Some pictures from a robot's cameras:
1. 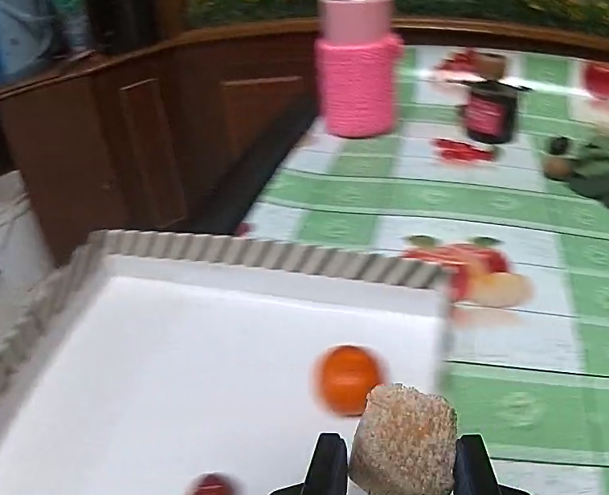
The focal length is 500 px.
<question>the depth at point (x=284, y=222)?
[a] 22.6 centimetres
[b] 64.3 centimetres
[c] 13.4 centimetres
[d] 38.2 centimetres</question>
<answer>d</answer>
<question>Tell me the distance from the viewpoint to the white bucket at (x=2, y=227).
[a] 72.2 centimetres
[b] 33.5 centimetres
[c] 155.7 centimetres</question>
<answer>c</answer>
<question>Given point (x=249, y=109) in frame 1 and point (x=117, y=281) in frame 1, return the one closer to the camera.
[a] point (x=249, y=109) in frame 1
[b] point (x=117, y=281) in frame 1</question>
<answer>b</answer>
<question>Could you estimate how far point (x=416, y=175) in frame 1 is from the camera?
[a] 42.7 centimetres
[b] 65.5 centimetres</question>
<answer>a</answer>
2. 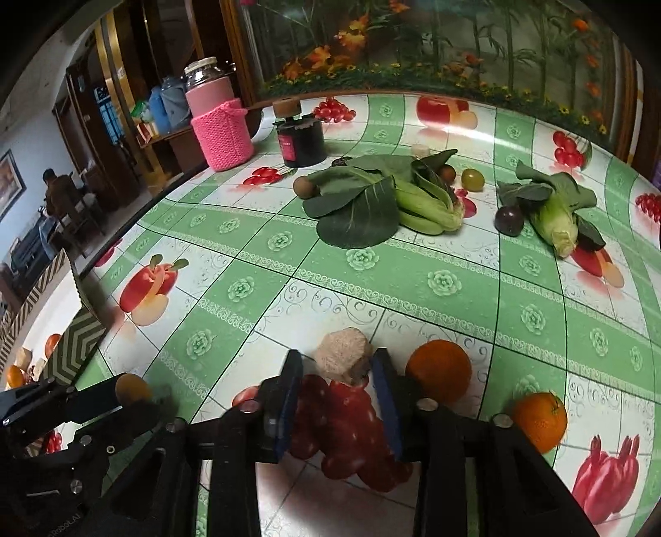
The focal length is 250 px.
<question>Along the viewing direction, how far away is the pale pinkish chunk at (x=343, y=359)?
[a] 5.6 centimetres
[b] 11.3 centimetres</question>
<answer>b</answer>
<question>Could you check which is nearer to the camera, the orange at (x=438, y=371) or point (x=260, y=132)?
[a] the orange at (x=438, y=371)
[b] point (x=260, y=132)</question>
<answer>a</answer>
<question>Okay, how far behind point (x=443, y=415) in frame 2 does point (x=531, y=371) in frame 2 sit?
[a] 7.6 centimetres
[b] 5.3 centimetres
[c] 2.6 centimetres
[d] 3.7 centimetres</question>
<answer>d</answer>
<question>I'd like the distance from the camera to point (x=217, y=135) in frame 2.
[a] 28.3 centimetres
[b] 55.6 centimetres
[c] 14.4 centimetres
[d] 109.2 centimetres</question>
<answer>a</answer>
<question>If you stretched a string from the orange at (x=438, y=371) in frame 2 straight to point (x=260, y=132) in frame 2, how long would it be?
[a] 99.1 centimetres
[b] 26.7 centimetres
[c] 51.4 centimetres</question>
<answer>c</answer>
